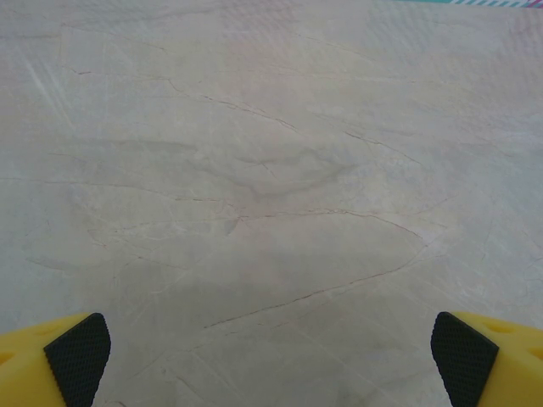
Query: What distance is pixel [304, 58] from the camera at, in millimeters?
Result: 268 mm.
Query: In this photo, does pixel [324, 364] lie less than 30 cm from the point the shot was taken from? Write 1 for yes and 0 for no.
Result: 1
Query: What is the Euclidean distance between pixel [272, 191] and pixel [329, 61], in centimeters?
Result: 14.2 cm.
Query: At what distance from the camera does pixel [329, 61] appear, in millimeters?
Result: 267 mm.
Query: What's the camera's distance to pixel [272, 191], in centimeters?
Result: 18.8 cm.
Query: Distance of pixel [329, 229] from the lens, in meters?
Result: 0.175 m.
